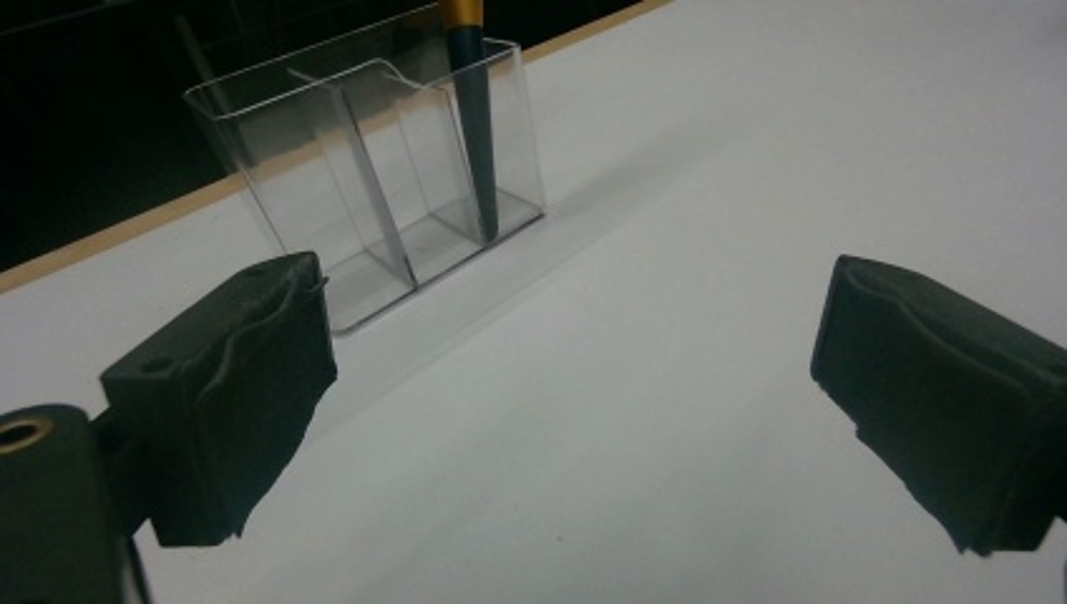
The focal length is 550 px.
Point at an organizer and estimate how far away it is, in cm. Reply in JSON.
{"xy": [330, 122], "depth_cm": 20.0}
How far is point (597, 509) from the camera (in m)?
0.159
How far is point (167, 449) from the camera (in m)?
0.064
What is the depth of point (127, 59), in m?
1.350
